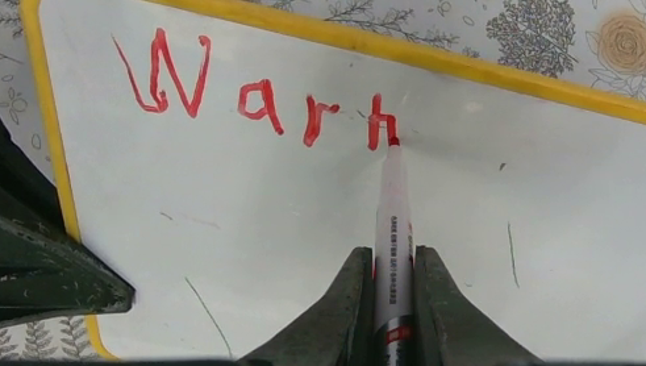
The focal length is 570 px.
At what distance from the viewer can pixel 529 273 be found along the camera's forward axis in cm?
20.8

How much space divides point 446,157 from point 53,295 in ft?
0.58

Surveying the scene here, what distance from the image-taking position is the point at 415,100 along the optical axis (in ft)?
0.59

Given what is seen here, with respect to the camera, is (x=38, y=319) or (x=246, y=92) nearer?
(x=246, y=92)

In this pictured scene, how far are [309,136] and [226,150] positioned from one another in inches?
1.20

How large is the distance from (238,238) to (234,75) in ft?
0.24

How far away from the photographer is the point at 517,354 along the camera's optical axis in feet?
0.26

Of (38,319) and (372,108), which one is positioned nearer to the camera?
(372,108)

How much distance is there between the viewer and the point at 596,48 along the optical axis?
0.34 meters

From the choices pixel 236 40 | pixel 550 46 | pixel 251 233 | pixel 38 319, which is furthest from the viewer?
pixel 550 46

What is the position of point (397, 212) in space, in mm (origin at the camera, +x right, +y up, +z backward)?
(20, -8, -147)

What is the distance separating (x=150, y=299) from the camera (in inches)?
10.61

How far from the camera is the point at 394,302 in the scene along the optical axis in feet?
0.38

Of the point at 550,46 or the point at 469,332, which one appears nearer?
the point at 469,332

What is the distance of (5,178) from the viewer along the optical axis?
0.25 metres

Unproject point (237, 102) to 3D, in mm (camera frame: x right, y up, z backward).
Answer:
(-27, 26, -192)

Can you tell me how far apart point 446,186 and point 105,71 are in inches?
4.69

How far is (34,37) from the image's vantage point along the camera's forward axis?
194 millimetres

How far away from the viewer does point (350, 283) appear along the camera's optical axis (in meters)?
0.11

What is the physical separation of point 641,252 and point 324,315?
14.7cm

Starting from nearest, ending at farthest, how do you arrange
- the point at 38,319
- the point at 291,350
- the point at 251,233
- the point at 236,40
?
the point at 291,350, the point at 236,40, the point at 251,233, the point at 38,319

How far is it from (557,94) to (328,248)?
10.5cm

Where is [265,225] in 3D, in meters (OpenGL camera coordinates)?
(-0.021, -0.017, -0.224)
